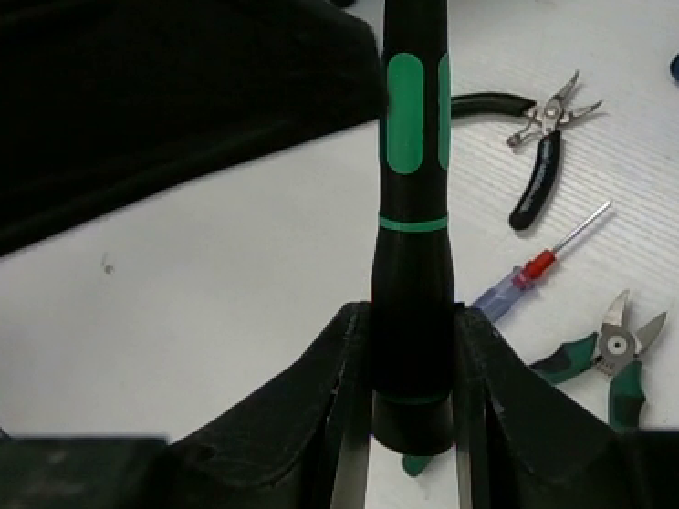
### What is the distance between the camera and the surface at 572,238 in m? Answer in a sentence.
The surface at 572,238 is at a depth of 0.378 m.

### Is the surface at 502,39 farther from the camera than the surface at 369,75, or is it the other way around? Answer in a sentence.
Seen from the camera, of the surface at 502,39 and the surface at 369,75 the further one is the surface at 502,39.

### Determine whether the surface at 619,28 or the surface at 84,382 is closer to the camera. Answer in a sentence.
Looking at the surface at 619,28 and the surface at 84,382, what sits nearer the lens is the surface at 619,28.

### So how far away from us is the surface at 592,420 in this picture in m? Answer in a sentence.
From the viewpoint of this photo, the surface at 592,420 is 0.084 m away.

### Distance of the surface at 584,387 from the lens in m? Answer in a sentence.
From where the picture was taken, the surface at 584,387 is about 0.356 m away.

